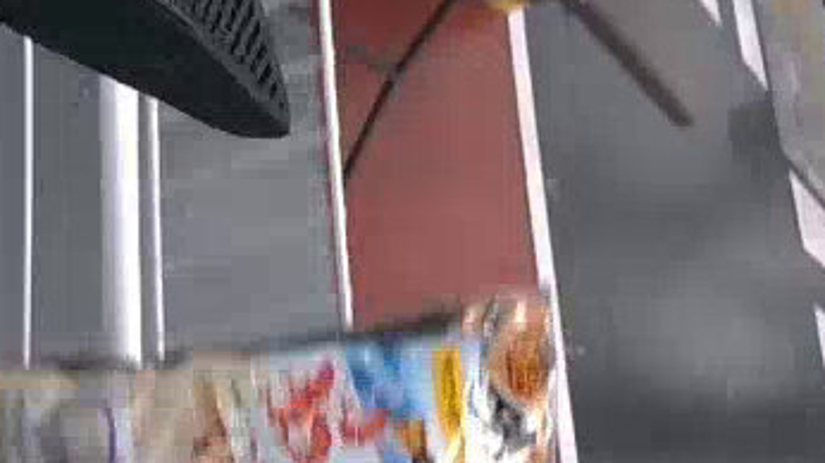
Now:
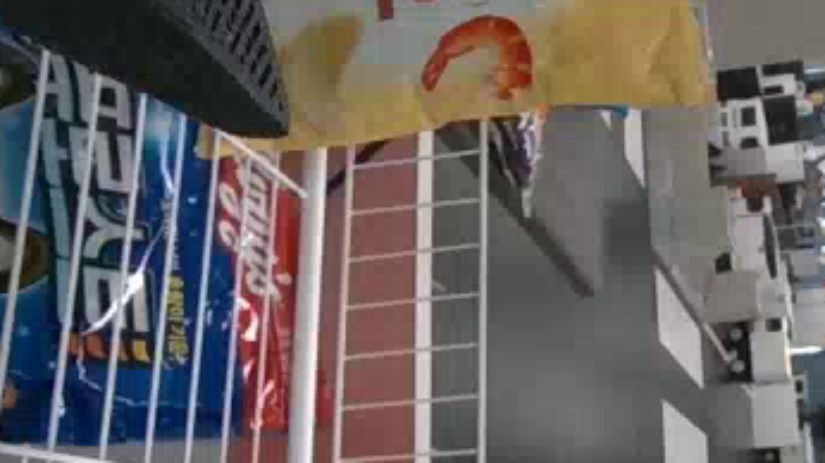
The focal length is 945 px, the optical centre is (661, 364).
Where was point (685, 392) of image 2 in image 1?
out of view
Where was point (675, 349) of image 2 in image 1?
[823, 257]
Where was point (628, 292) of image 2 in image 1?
[763, 200]
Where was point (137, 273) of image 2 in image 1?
out of view
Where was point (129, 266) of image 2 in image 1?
out of view
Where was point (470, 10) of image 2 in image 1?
out of view
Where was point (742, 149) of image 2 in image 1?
out of view
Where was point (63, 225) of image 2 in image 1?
out of view
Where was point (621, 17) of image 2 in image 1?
out of view
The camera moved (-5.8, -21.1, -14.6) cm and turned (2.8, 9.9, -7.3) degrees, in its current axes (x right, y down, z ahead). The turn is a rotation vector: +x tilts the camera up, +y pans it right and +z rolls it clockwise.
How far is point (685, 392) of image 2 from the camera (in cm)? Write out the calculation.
Match in image 1: out of view, so can't triangulate
Depth ≈ 637.4 cm
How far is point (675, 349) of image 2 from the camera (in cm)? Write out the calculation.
Match in image 1: (823, 257)
Lens distortion: small
Corrected for the turn = (823, 257) rotated by (-2.8, -9.9, 7.3) degrees = (667, 316)
Parallax in y = 316 - 349 = -33 px
Pixels from centre = 316 - 364 = -48 px
Depth = (focal length * move down - pixels from centre * move ahead) / parallax = (945 * (-21.1) - (-48) * (-14.6)) / (-33) = (-19939.5 - 700.8) / (-33) = -20640.3 / (-33) = 625.5 cm
